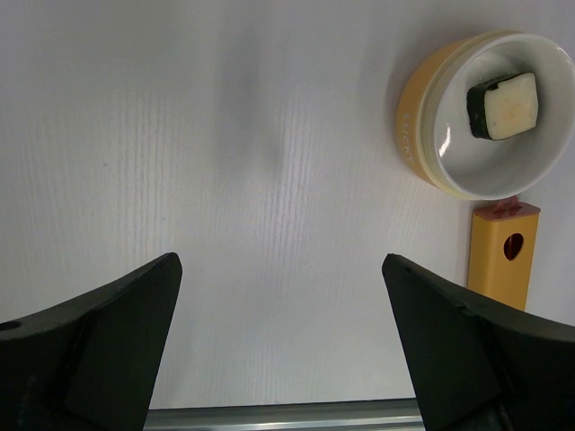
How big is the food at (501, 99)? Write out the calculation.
True size ~ 4.3 cm
Edges: (498, 78), (508, 136)
Size in pixels = sqrt((508 - 498)**2 + (136 - 78)**2) = 59 px
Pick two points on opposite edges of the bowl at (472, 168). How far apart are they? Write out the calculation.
True size ~ 11.2 cm
Edges: (485, 33), (485, 199)
Size in pixels = 199 - 33 = 166 px
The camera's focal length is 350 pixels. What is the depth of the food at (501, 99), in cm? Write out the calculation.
Distance from the camera = focal length * true size / size in pixels = 350 * 4.3 / 59 = 25.5 cm
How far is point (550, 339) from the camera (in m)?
0.06
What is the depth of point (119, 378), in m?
0.10
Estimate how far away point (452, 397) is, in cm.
9.2
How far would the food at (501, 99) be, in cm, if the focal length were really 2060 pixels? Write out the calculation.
Distance from the camera = focal length * true size / size in pixels = 2060 * 4.3 / 59 = 150.1 cm
